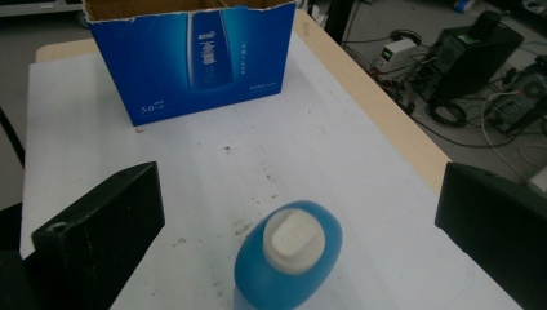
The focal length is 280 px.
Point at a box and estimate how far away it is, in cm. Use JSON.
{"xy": [194, 52], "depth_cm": 36.5}
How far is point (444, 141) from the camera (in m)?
1.478
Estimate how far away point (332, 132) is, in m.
0.451
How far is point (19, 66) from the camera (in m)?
1.441
